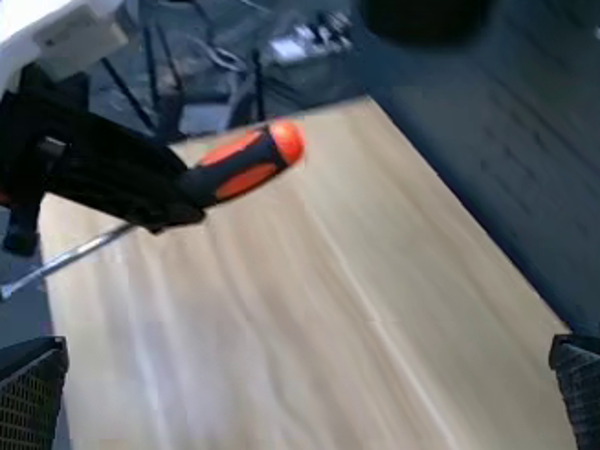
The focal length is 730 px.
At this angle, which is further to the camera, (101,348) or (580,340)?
(101,348)

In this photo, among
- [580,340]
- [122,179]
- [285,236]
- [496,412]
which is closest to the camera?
[580,340]

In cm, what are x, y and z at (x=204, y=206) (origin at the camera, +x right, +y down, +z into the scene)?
(-4.4, -0.8, 33.3)

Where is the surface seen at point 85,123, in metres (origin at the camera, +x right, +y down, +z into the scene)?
(-0.086, -0.041, 0.290)

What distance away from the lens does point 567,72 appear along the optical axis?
1.347 feet

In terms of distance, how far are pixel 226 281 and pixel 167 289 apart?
0.125 feet

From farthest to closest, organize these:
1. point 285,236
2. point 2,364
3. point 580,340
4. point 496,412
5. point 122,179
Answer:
1. point 285,236
2. point 496,412
3. point 122,179
4. point 580,340
5. point 2,364

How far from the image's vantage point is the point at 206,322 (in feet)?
1.438

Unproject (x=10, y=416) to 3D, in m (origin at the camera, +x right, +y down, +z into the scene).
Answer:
(-0.033, 0.021, 0.078)

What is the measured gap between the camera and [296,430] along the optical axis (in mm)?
379

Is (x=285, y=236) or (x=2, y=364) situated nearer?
(x=2, y=364)

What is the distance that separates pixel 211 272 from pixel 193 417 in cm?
11.4

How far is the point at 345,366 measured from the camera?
41.3cm

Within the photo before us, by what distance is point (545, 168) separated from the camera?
0.462 m

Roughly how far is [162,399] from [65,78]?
19.3 cm

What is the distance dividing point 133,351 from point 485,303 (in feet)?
0.699

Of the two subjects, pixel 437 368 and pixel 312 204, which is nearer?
pixel 437 368

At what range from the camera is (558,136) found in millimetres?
440

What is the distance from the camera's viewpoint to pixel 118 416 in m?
0.386

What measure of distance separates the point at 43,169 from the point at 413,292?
0.816ft

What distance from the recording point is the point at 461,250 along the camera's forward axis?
0.480 metres

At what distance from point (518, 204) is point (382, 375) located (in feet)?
0.543

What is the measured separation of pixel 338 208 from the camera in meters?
0.521
